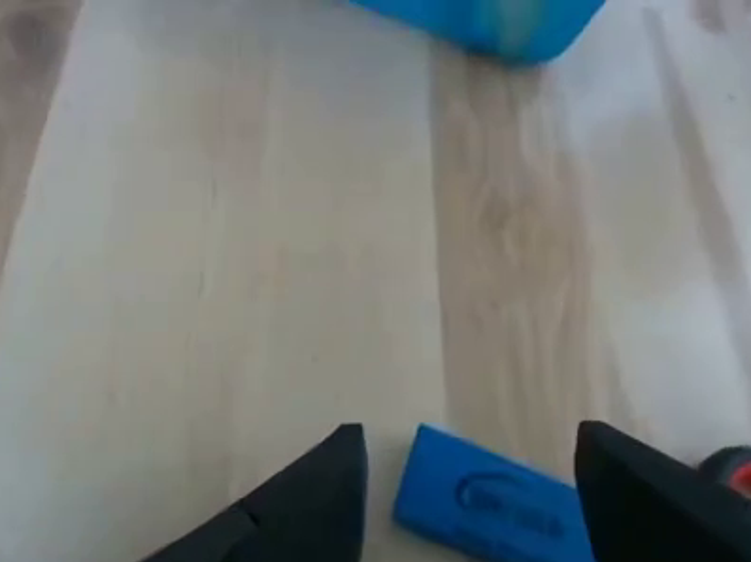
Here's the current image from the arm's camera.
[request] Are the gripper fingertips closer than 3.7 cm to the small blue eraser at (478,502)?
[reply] Yes
